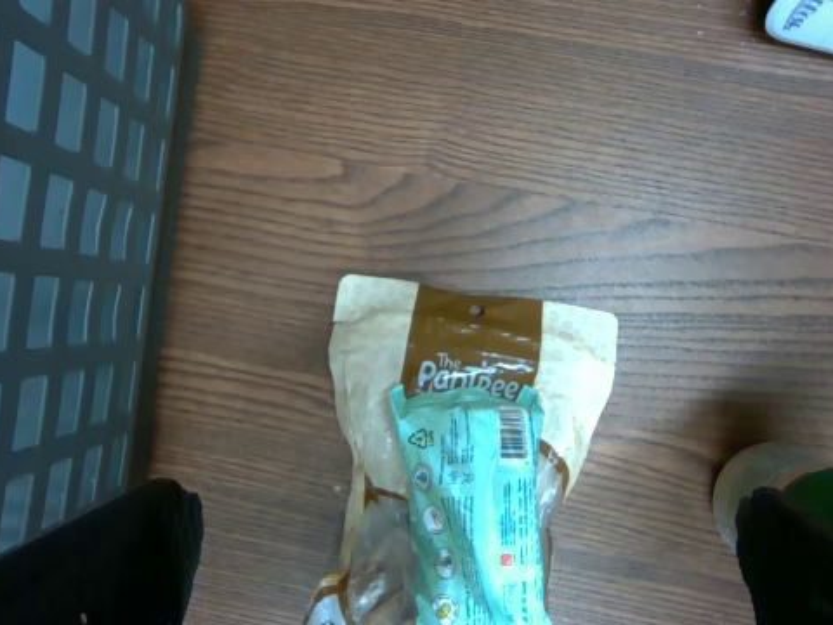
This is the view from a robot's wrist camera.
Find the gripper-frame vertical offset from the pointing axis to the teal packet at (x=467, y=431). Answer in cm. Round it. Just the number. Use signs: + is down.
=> 9
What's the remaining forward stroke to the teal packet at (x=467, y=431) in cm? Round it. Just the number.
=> 14
